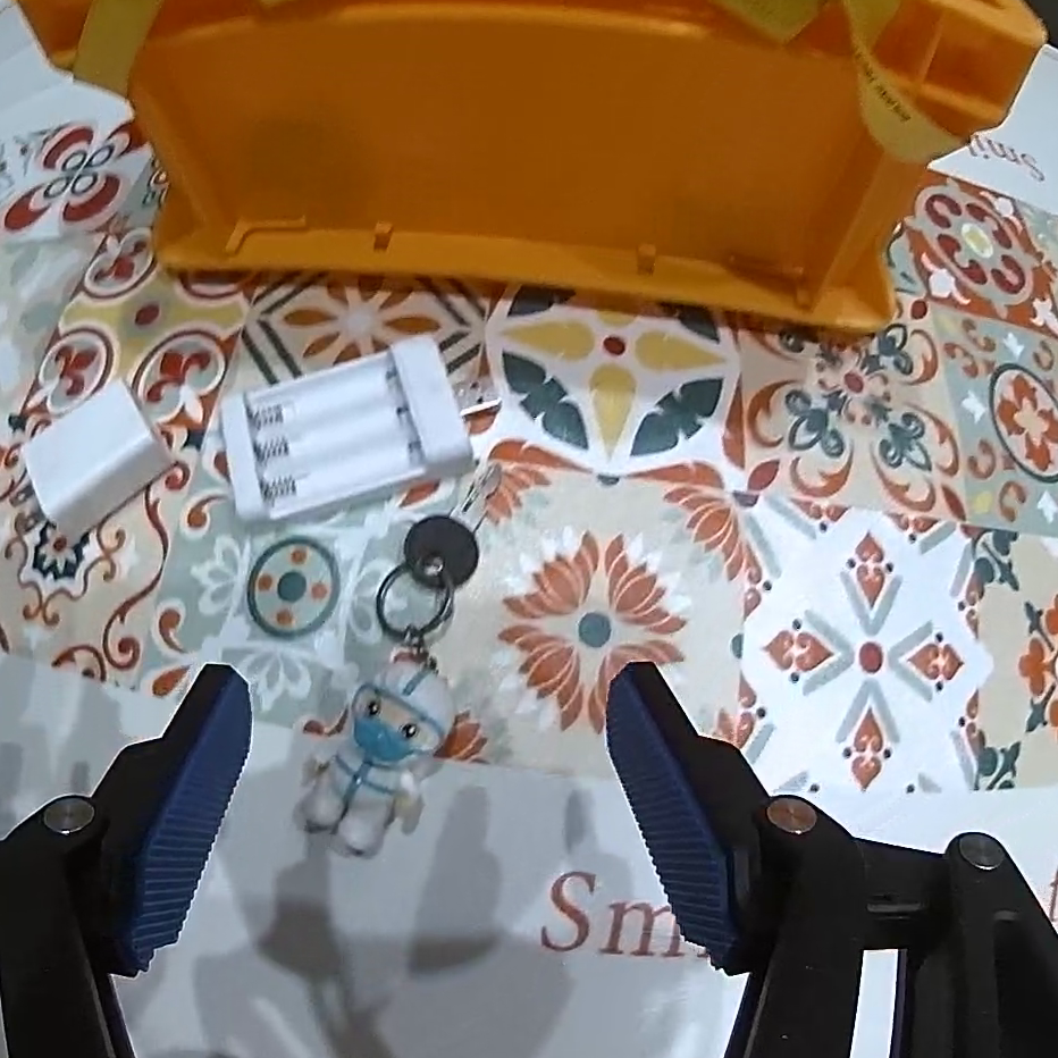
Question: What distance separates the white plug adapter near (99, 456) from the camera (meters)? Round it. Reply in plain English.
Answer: The white plug adapter near (99, 456) appears at a camera distance of 0.21 m.

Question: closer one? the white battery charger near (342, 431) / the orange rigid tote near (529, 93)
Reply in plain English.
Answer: The white battery charger near (342, 431) and the orange rigid tote near (529, 93) differ in depth, and the closer of them is the orange rigid tote.

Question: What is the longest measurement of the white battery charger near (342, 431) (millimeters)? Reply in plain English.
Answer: From one end to the other, the white battery charger near (342, 431) is roughly 74 mm.

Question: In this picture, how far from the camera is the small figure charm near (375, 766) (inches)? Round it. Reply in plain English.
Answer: From the viewpoint of this photo, the small figure charm near (375, 766) is 7 in away.

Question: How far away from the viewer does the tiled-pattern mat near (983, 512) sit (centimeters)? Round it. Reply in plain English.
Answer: The tiled-pattern mat near (983, 512) appears at a camera distance of 20 cm.

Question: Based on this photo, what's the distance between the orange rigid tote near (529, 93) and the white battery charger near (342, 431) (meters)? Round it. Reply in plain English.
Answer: The white battery charger near (342, 431) lies at a distance from the orange rigid tote near (529, 93) of about 0.12 m.

